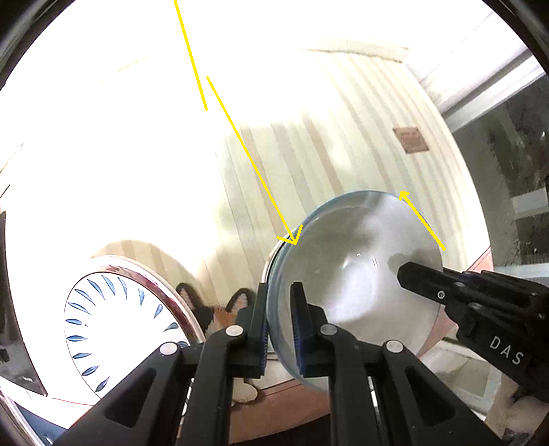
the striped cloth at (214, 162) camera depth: 24 cm
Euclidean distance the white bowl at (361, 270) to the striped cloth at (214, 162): 20 cm
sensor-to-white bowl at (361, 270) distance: 15 cm
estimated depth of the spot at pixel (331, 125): 28 cm
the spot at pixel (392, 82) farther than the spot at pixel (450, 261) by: 7 cm
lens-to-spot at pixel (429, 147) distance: 30 cm
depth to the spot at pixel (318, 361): 6 cm
